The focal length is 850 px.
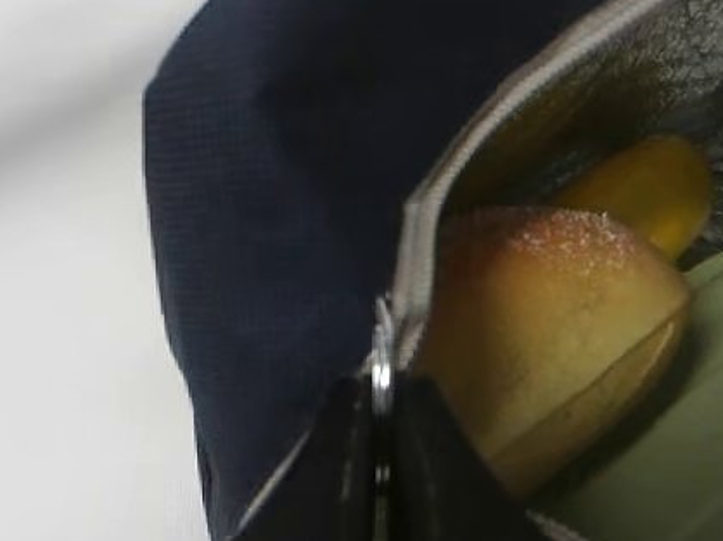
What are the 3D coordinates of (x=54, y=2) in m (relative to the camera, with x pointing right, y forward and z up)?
(-0.182, 0.511, 0.159)

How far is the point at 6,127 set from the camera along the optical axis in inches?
17.75

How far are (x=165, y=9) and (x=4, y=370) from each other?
0.23 metres

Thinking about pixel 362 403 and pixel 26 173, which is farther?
pixel 26 173

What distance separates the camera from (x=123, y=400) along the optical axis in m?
0.34

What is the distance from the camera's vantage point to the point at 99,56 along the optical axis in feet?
1.55

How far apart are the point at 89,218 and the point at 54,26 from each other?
15.7cm

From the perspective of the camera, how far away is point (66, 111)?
450mm

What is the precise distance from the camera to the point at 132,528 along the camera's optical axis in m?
0.31

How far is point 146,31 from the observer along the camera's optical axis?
1.570 feet

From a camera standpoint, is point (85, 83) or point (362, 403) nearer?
point (362, 403)

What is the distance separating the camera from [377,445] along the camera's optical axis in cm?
10.3

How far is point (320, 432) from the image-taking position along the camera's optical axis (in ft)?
0.33

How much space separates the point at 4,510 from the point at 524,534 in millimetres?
292

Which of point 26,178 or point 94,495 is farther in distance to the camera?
point 26,178

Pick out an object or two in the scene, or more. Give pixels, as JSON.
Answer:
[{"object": "yellow banana", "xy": [640, 192]}, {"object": "zipper", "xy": [381, 375]}]

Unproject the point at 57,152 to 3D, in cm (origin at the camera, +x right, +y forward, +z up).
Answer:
(-15.2, 43.3, 5.9)

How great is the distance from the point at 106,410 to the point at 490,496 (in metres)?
0.28
